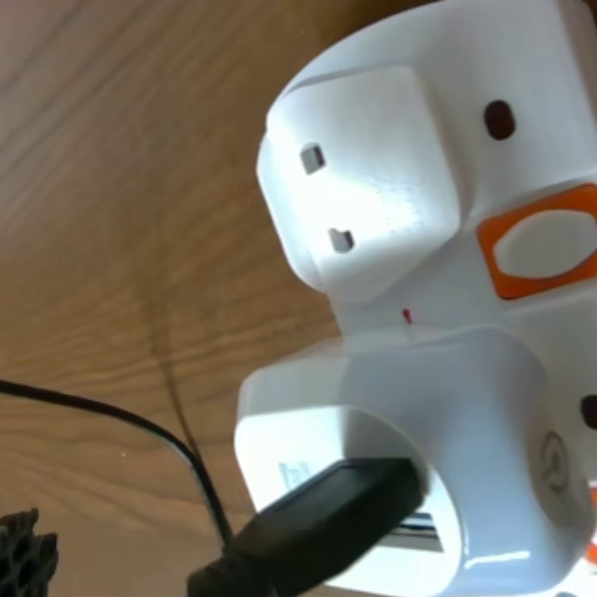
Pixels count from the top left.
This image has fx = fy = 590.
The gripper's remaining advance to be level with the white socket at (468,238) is 3 centimeters.
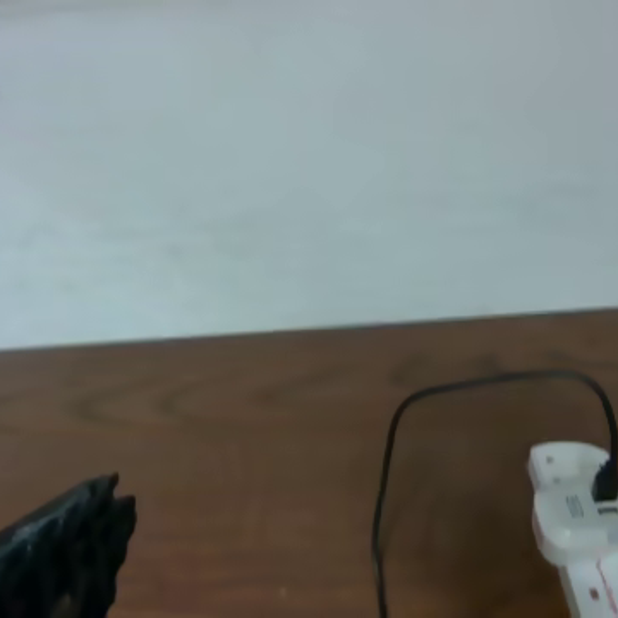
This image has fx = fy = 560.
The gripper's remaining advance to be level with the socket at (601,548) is 20 centimeters.
